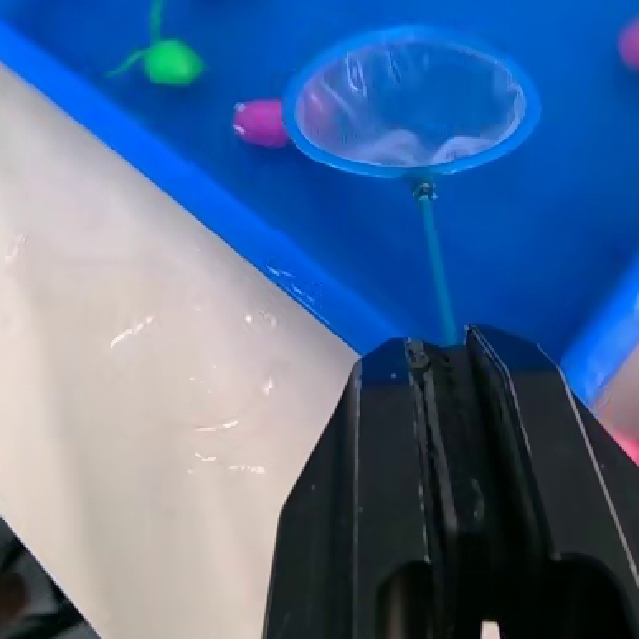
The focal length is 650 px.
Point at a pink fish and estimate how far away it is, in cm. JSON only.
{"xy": [260, 121], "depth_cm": 22.3}
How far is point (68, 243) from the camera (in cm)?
26.2
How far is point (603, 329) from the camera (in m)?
0.148
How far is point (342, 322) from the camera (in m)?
0.164
